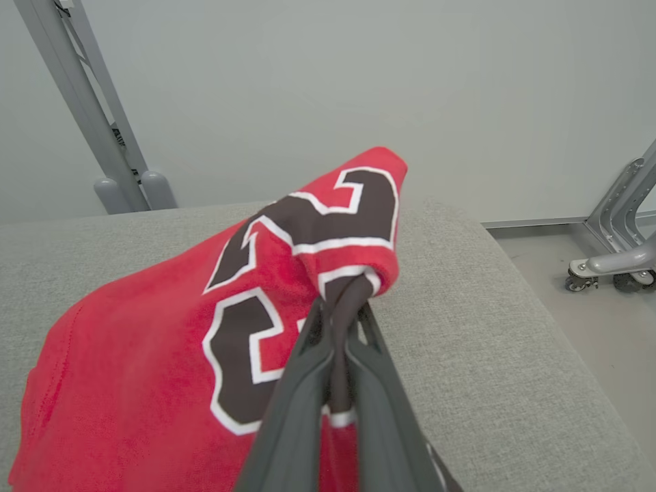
The camera sees the spot at <99, 42> at a depth of four hundred forty-seven millimetres.
In terms of distance to the camera, between the spot at <565, 462> and the spot at <24, 242> the larger belongs to the spot at <24, 242>.
The distance from the camera to the spot at <511, 219> is seven hundred forty-seven millimetres.
Along the camera's viewing axis, the spot at <139, 148> is five hundred forty-seven millimetres out.
The spot at <149, 253> and the spot at <165, 53> differ in depth, and the closer of them is the spot at <149, 253>.
The 3D distance between the spot at <165, 53> and the spot at <149, 253> comes to three hundred thirty millimetres.
A string stretched from the spot at <565, 462> to the spot at <99, 42> would measure six hundred thirty-four millimetres.
